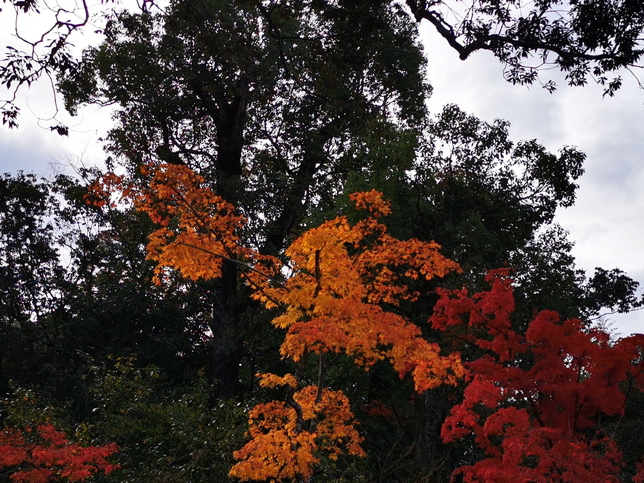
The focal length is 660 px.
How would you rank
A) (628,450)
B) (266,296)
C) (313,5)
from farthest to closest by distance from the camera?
(628,450), (266,296), (313,5)

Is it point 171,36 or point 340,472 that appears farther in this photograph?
point 171,36

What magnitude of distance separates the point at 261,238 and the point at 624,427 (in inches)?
476

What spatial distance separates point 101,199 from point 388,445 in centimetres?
1149

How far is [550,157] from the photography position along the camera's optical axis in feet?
33.6

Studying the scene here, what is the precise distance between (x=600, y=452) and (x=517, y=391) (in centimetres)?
272

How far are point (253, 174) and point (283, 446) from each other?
11918mm

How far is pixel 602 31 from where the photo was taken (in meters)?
7.24

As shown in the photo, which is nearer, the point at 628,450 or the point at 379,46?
the point at 379,46

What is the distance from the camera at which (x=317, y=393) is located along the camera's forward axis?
1002 cm

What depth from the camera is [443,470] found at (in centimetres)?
1477

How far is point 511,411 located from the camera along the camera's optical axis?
10700 mm

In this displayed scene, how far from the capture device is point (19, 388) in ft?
39.1

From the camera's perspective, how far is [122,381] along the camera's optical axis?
13.7 m

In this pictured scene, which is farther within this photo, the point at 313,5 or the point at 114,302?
the point at 114,302

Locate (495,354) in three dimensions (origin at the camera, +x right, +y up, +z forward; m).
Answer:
(3.70, -2.41, 13.59)

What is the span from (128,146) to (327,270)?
12223 millimetres

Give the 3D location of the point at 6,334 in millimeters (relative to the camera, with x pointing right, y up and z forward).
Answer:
(-9920, -2975, 21739)

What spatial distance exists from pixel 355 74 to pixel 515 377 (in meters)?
5.97

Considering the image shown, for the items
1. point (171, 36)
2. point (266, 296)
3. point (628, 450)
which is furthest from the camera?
point (628, 450)

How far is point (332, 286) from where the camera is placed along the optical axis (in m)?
9.89

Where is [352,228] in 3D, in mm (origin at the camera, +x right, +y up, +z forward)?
(495, 202, 10542)

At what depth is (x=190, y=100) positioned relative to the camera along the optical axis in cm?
2024
